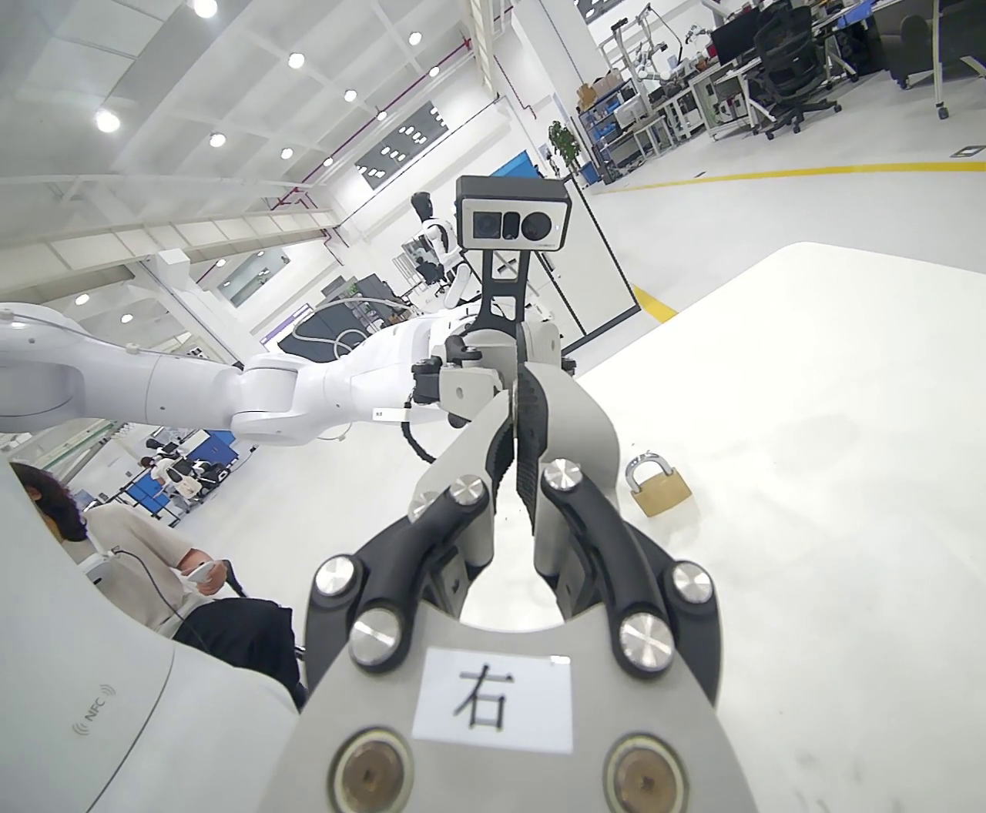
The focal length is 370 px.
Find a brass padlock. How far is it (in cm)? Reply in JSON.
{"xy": [658, 492], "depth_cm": 31.5}
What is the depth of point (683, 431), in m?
0.382
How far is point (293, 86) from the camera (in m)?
4.091
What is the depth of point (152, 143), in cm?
341.3
